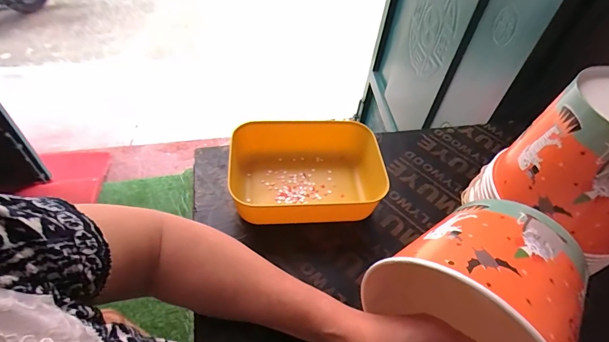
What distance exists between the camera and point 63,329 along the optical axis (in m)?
0.202

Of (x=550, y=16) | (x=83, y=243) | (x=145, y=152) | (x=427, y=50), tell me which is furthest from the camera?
(x=145, y=152)

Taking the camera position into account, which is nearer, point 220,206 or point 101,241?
point 101,241

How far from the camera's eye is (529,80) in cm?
56.0

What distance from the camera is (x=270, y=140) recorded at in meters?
0.485

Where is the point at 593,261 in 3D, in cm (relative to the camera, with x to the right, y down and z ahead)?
(33.8, 10.5, 40.5)

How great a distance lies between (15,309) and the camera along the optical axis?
187mm

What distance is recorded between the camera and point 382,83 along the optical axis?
1.289 metres

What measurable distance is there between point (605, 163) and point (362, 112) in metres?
1.219

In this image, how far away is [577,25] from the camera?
0.495 metres

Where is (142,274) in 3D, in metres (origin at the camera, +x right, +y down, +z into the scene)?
(-0.150, 0.095, 0.320)

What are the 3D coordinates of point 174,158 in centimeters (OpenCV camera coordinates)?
(-61.9, -6.1, 164.8)

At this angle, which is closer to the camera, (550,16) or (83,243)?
(83,243)

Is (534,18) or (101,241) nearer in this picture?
(101,241)

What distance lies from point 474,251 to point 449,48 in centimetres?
66.1

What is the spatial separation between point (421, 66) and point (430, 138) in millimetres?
452

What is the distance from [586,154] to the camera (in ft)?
1.046

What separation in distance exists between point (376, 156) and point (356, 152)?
2.31 inches

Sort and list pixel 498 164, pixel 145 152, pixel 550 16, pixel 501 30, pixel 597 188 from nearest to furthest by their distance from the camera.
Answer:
pixel 597 188, pixel 498 164, pixel 550 16, pixel 501 30, pixel 145 152

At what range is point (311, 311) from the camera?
0.304m

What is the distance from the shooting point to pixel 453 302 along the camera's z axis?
308 millimetres

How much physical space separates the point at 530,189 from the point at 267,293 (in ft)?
0.959

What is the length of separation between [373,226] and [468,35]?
0.527 meters
